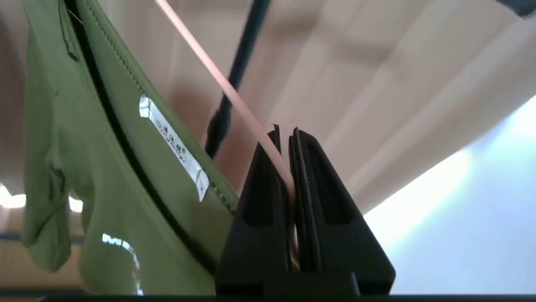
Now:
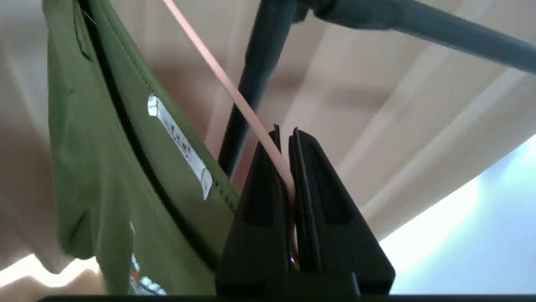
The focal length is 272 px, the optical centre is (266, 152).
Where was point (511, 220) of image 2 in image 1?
[495, 186]
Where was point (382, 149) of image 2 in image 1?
[381, 109]
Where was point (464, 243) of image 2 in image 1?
[450, 209]
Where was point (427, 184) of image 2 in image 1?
[422, 152]
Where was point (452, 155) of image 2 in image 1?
[447, 121]
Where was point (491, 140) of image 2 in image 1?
[483, 108]
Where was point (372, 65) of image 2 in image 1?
[376, 20]
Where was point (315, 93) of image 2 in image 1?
[323, 43]
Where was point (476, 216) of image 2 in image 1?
[465, 183]
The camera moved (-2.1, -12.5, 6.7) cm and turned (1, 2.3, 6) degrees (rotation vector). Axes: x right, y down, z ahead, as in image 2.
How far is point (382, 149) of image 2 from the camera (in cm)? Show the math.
Match in image 1: (381, 109)
Lens distortion: small
With the camera's turn undone = (381, 109) rotated by (-1, -2.3, -6) degrees = (363, 103)
Parallax in y = 103 - 149 = -46 px
Pixels from centre = 103 - 152 = -49 px
Depth = (focal length · move down - pixels from centre · move ahead) / parallax = (272 · (-12.5) - (-49) · 6.7) / (-46) = (-3400 - (-328.3)) / (-46) = -3071.7 / (-46) = 66.8 cm
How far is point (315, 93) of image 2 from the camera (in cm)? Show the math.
Match in image 1: (323, 43)
Lens distortion: small
With the camera's turn undone = (323, 43) rotated by (-1, -2.3, -6) degrees = (300, 44)
Parallax in y = 44 - 93 = -49 px
Pixels from centre = 44 - 152 = -108 px
Depth = (focal length · move down - pixels from centre · move ahead) / parallax = (272 · (-12.5) - (-108) · 6.7) / (-49) = (-3400 - (-723.6)) / (-49) = -2676.4 / (-49) = 54.6 cm
